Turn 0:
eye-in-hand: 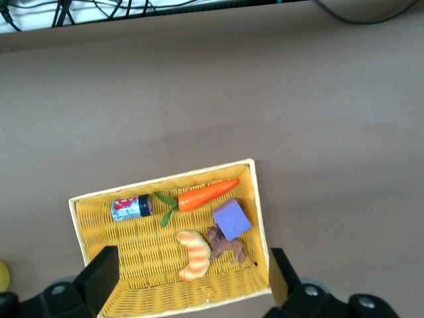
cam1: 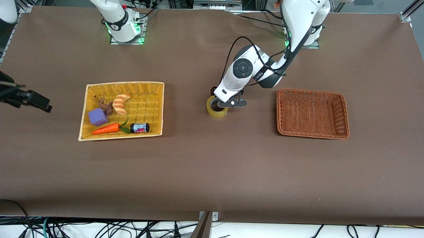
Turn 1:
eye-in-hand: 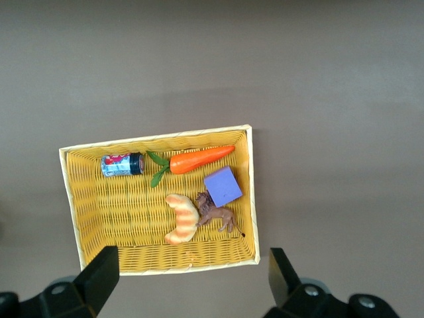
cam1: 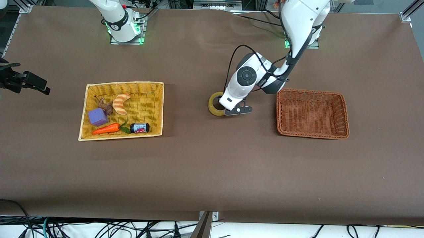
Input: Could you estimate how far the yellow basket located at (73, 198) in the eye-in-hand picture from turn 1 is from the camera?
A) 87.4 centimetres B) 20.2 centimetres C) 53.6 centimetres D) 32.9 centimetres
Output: C) 53.6 centimetres
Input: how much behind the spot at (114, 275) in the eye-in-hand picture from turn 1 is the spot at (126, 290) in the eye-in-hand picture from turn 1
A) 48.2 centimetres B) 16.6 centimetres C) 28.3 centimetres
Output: A) 48.2 centimetres
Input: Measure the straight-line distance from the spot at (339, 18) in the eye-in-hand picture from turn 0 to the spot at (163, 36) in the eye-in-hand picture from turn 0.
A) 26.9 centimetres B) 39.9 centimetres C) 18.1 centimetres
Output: B) 39.9 centimetres
